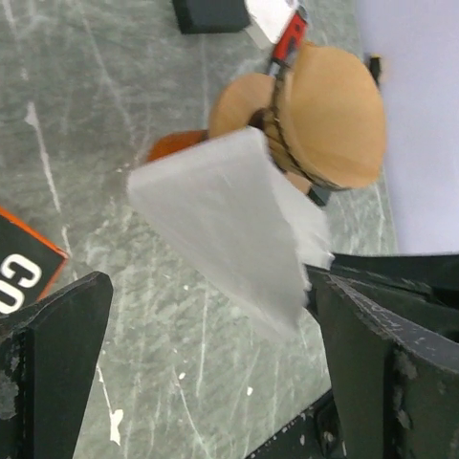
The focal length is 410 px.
The approach depth from the fingertips to the coffee filter at (x=227, y=230) is about 0.02 m.
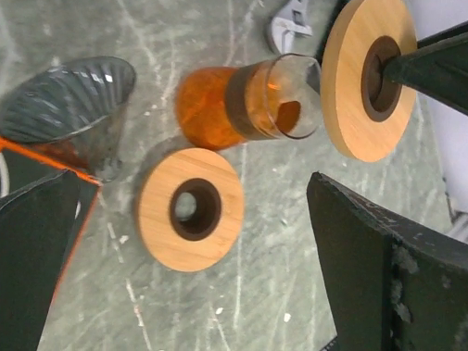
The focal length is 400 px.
The approach depth from the fingertips to the dripper is about 0.15 m.
